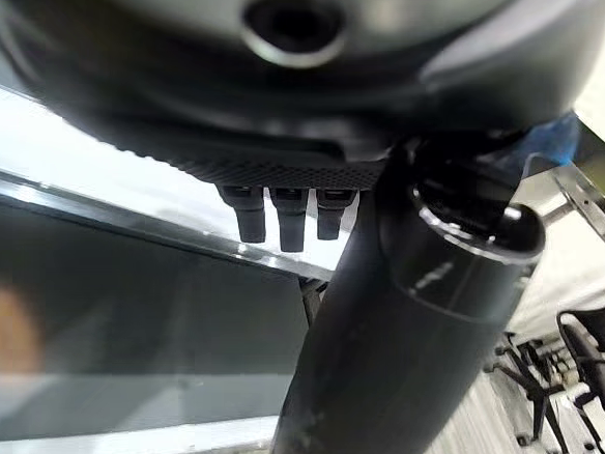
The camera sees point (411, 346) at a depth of 60 millimeters.
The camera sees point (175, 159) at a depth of 70 millimeters.
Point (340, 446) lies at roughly 76 millimeters from the camera.
